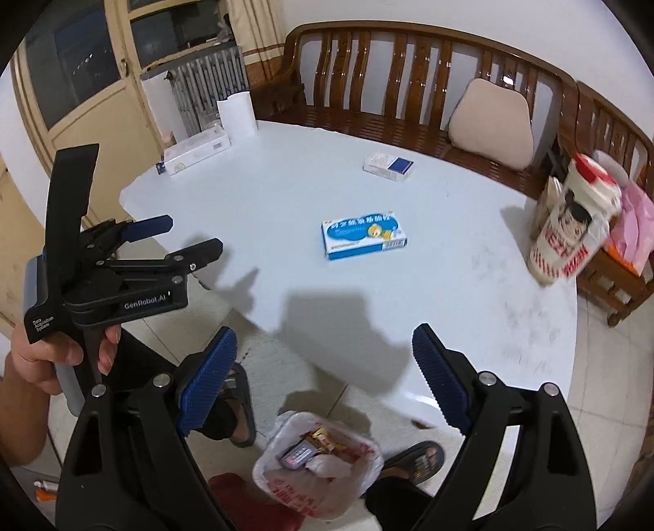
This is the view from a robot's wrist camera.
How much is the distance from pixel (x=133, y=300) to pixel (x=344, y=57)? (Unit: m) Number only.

1.58

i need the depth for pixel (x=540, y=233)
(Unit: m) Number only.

0.27

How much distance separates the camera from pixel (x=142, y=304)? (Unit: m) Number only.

0.11

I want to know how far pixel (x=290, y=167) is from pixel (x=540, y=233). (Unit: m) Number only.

0.48

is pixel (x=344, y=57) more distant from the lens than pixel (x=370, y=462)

yep

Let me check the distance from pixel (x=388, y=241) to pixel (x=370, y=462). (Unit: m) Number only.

0.45

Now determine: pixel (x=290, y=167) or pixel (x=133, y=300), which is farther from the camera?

pixel (x=290, y=167)

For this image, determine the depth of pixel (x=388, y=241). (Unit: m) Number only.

0.33

